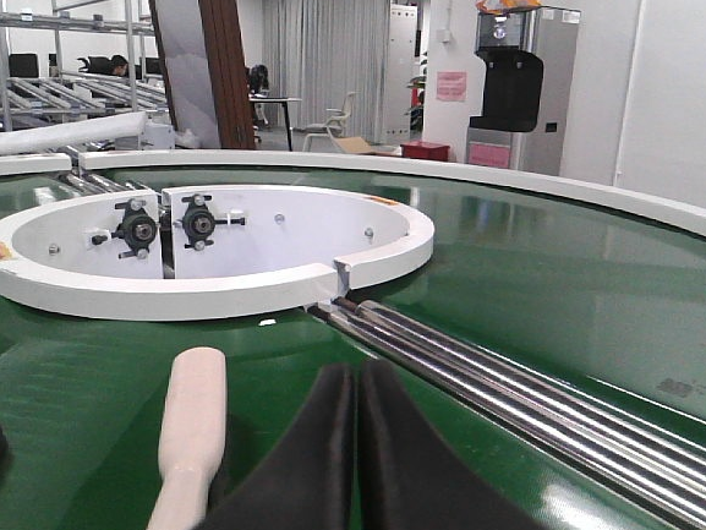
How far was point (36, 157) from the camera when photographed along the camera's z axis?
1.448 meters

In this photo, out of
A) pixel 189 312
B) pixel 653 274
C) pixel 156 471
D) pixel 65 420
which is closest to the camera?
pixel 156 471

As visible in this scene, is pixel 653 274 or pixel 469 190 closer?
pixel 653 274

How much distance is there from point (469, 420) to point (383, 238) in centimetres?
58.0

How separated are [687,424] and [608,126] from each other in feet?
10.959

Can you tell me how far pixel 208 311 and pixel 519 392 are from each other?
12.50 inches

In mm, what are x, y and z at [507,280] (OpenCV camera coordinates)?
(206, 21, 807)

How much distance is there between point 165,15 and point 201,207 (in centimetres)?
139.2

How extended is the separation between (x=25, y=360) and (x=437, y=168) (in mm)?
1235

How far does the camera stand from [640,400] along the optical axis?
51.5cm

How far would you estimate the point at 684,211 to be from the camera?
111.3 cm

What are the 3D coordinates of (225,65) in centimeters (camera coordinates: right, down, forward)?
(-42.4, -66.7, 201.1)

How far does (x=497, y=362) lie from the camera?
572 mm

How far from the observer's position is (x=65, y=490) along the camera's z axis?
1.269ft

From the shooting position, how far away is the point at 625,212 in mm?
1253

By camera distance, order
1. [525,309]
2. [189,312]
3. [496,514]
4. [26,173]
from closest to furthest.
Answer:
[496,514]
[189,312]
[525,309]
[26,173]

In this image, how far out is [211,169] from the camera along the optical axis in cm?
162.8

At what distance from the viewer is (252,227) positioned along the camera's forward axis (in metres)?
1.171

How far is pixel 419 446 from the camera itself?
8.6 centimetres

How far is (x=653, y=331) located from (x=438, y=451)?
654 millimetres

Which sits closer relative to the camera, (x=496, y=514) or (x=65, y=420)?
(x=496, y=514)

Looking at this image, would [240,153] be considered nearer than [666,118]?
Yes

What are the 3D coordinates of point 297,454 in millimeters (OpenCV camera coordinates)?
(-7, 26, 83)
